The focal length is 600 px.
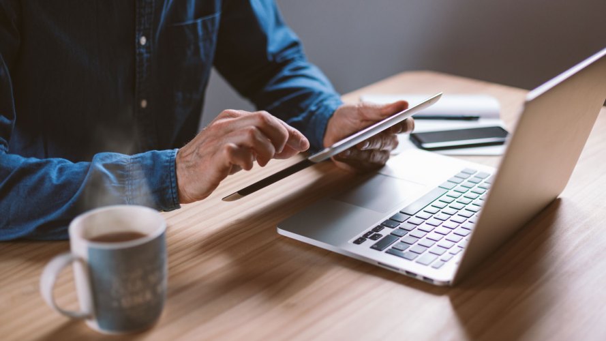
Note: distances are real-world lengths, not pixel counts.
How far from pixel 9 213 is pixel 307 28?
172cm

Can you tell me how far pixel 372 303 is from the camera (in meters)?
0.65

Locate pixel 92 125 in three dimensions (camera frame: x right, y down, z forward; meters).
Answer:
(-0.40, -0.08, 1.12)

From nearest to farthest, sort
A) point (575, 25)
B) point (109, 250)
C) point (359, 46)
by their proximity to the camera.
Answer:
point (109, 250)
point (575, 25)
point (359, 46)

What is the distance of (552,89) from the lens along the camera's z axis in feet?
2.05

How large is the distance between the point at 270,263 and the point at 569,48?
1.63 m

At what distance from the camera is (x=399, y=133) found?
102 cm

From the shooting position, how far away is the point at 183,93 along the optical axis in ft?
4.16

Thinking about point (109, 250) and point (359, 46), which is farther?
point (359, 46)

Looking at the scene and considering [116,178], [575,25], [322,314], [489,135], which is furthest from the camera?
[575,25]

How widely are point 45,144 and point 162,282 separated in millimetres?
606

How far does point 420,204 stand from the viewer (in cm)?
87

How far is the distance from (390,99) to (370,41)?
1.17 m

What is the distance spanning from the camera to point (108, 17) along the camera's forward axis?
1.07 m

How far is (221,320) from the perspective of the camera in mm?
622

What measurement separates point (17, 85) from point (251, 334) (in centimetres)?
68

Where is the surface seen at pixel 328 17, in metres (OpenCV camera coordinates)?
(0.10, -0.61, 2.37)

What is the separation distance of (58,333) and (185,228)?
25 cm

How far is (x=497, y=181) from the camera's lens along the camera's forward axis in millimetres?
619

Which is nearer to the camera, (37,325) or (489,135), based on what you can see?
(37,325)

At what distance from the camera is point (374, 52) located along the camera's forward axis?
8.18ft

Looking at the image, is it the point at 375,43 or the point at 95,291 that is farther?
the point at 375,43

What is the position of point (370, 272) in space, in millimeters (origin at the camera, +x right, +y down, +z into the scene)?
(80, 121, 713)
